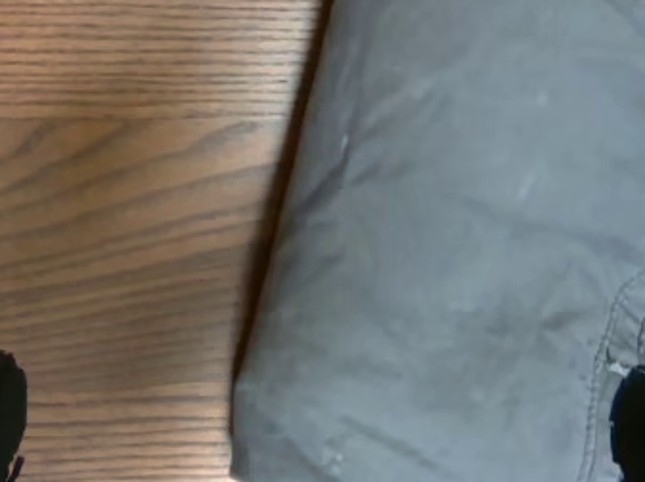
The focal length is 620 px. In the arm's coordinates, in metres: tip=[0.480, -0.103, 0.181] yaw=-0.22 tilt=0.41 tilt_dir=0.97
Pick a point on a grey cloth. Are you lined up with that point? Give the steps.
Grey cloth: at (575, 115)
Where the gripper would land: (256, 210)
Gap right in the picture ≈ 0.136 m
Gap up in the picture ≈ 0.044 m
Picture right, in the arm's axes = (cos(yaw), sin(yaw)) = (cos(-0.22), sin(-0.22)) = (0.976, -0.218)
Picture up, in the arm's axes = (-sin(yaw), cos(yaw)) = (0.218, 0.976)
Move = gap right × picture right + gap up × picture up = 0.136 × (0.976, -0.218) + 0.044 × (0.218, 0.976) = (0.142, 0.013) m
Goal = tip + move = (0.480, -0.103) + (0.142, 0.013) = (0.622, -0.090) m
Length of the move = √(0.142² + 0.013²) = 0.143 m
Lined up (within 0.02 m)? 0.143 ≥ 0.02, so no
